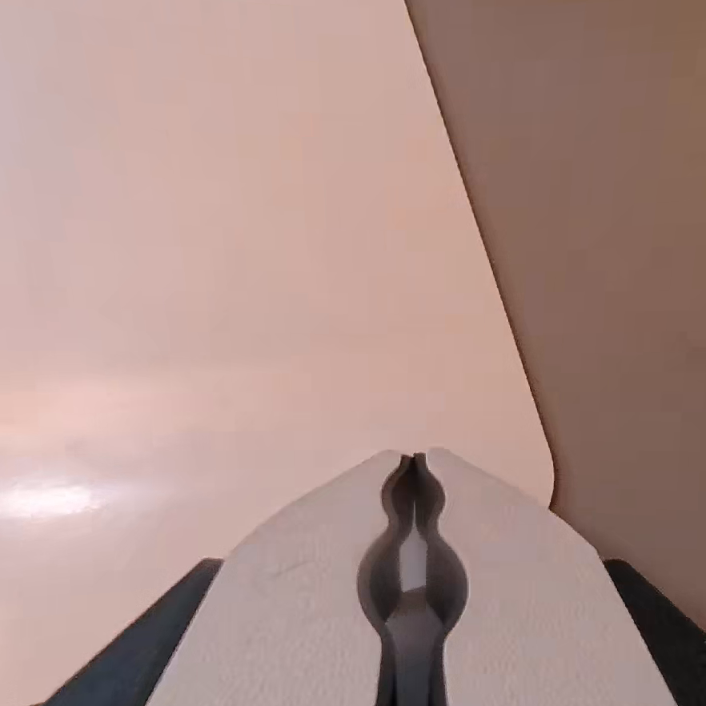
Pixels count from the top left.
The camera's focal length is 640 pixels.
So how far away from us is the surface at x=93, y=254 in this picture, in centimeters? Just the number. 17.2
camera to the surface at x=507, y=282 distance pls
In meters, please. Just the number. 0.160
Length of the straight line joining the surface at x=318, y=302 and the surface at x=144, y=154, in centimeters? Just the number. 5.8
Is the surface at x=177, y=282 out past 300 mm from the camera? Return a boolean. false
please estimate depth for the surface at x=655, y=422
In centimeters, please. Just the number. 14.5
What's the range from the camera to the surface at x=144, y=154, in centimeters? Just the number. 18.0
